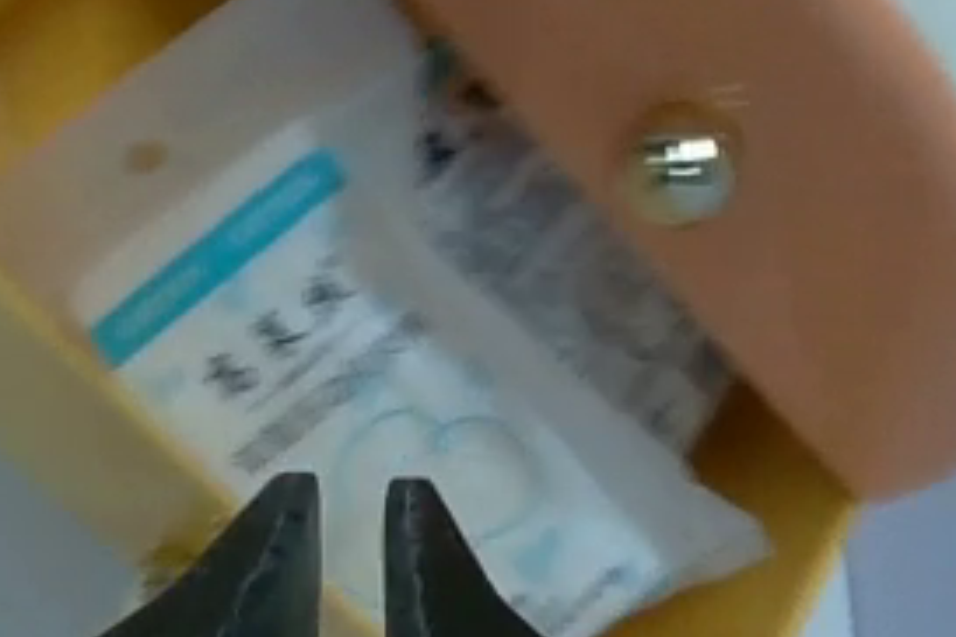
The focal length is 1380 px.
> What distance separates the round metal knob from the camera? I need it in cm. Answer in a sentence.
The depth is 25.2 centimetres.
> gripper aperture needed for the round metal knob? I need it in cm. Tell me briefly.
Around 2.0 centimetres across.
